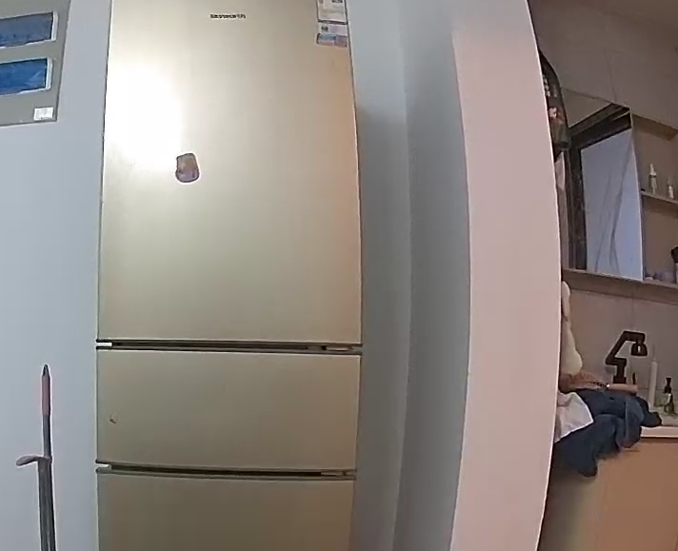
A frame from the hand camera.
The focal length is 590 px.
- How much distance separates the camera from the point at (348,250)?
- 3.8 feet
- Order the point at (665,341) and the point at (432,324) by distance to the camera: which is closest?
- the point at (432,324)
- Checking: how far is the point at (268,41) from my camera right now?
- 3.9 feet
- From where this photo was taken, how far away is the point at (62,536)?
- 4.7 feet
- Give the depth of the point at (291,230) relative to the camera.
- 3.8 feet
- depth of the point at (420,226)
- 5.4 feet
